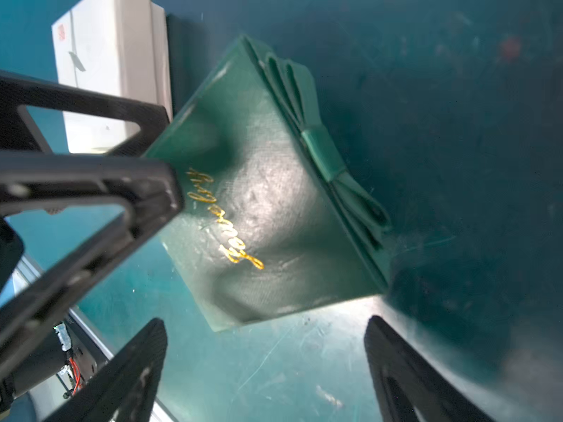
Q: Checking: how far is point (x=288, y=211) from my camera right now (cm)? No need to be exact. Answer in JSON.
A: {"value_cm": 8}
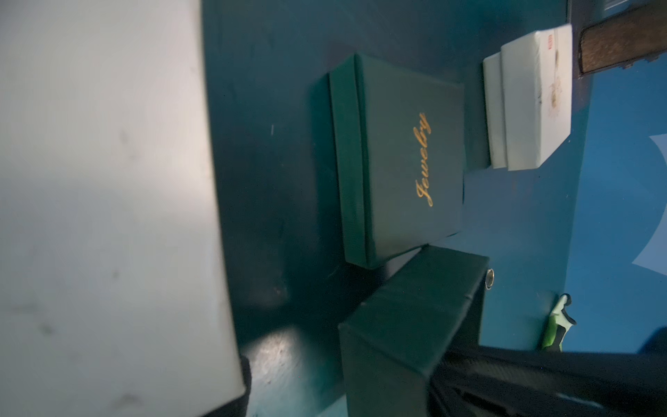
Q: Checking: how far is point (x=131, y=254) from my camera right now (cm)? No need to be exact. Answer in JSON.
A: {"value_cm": 4}
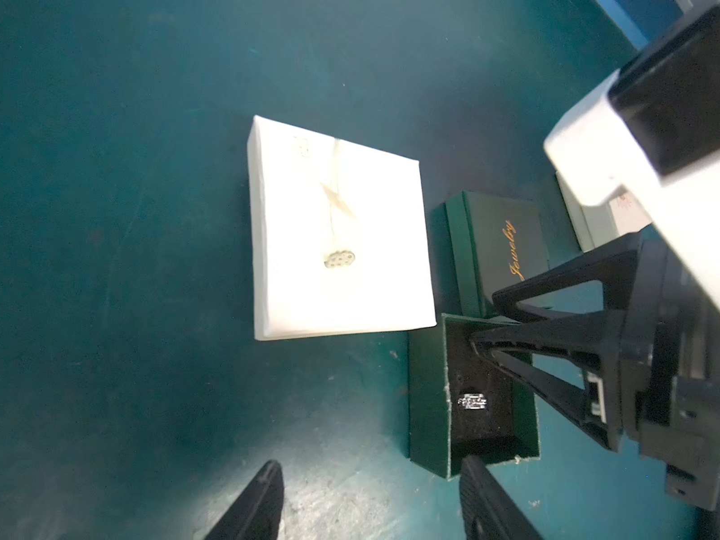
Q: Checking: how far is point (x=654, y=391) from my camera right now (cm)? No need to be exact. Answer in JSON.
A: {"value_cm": 10}
